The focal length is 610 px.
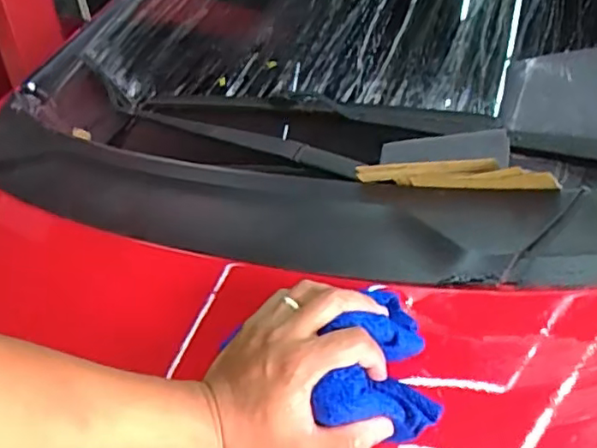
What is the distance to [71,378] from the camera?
1.170ft

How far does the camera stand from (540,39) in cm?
75.0

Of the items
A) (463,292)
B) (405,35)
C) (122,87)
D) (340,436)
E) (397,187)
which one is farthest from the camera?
(122,87)

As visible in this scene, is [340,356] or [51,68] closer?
[340,356]

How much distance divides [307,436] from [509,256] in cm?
22.8

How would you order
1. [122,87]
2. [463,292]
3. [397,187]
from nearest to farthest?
1. [463,292]
2. [397,187]
3. [122,87]

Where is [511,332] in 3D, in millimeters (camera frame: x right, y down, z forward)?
(161, 82, 449)

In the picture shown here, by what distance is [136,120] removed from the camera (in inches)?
39.15

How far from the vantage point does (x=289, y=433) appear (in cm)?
40.2

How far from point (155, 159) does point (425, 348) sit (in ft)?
1.680

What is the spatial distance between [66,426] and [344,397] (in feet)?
0.557

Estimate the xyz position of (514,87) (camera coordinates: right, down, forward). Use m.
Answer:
(0.257, -0.162, 0.711)

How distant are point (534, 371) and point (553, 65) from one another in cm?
43.8

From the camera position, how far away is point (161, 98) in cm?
104.0

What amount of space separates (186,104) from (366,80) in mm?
322

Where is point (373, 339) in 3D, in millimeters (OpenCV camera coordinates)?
(53, 82, 424)

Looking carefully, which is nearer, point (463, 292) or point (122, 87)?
point (463, 292)

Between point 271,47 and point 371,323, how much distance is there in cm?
67.4

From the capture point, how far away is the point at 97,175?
86.0 cm

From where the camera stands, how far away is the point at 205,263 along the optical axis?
627mm

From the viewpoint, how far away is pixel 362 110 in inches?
31.63

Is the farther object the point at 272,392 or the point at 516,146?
the point at 516,146

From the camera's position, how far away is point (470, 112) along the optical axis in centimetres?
71.6
